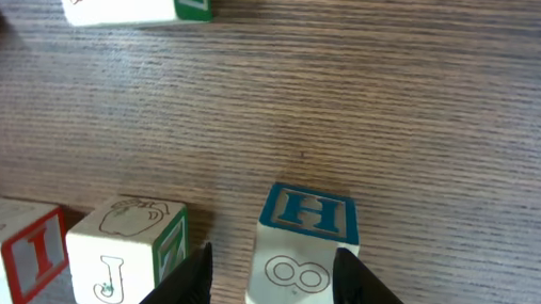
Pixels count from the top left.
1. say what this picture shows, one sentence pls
A close view of a brown wood-grain surface with several white toy blocks that have coloured letters and pictures, one of them near dark gripper fingers at the bottom edge.
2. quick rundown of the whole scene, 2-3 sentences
Toy blocks with white faces and coloured markings sit on a brown wood-grain surface. A block with a blue top marked H is at the bottom near two dark gripper fingers, with a red-marked block and a green-marked block to its left. Another block with a green side is partly cut off at the top, and the right side of the surface is clear.
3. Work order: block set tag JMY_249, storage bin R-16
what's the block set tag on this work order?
The block set tag is JMY_249.
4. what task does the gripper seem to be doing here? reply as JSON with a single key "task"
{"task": "grasping or placing a lettered toy block on a wooden surface"}
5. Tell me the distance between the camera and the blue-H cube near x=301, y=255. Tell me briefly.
Looks like 100mm.
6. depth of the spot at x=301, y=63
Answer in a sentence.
I'd estimate 112mm.
